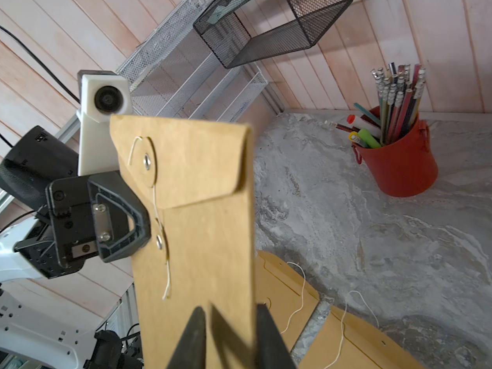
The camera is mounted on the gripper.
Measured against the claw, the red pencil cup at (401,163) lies right.
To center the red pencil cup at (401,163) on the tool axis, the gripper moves 25.2 cm right and 7.8 cm down.
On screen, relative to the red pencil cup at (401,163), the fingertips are lower.
